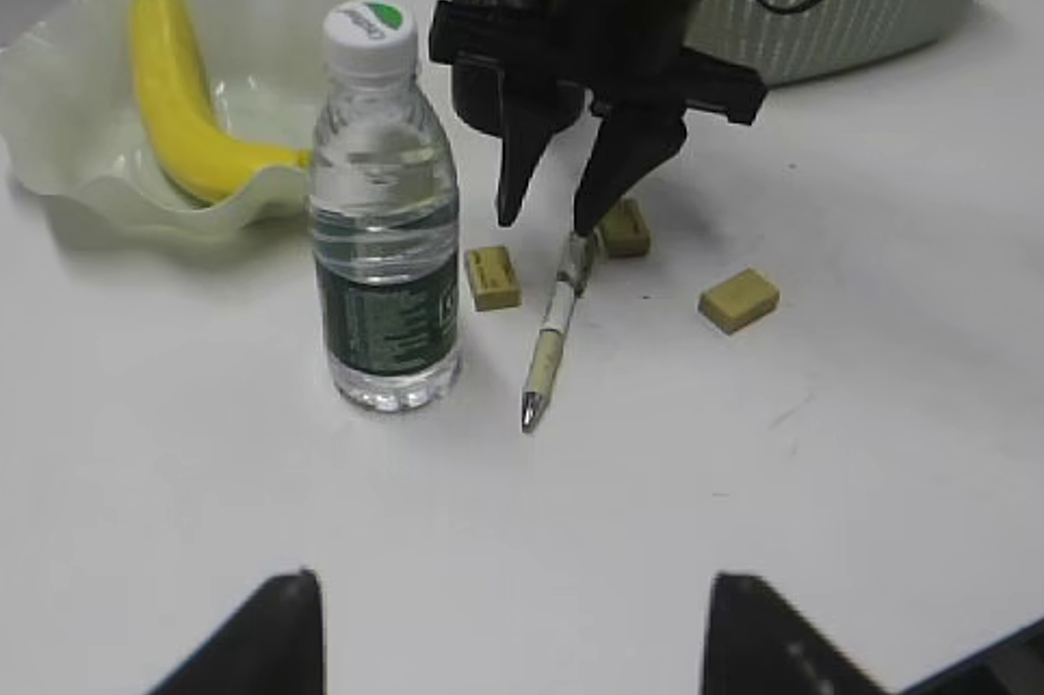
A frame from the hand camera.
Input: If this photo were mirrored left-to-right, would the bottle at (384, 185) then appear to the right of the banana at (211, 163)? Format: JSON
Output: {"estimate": "no"}
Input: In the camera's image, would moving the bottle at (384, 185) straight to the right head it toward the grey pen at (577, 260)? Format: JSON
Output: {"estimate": "yes"}
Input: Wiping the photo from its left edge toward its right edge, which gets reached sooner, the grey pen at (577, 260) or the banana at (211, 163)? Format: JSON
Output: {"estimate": "the banana"}
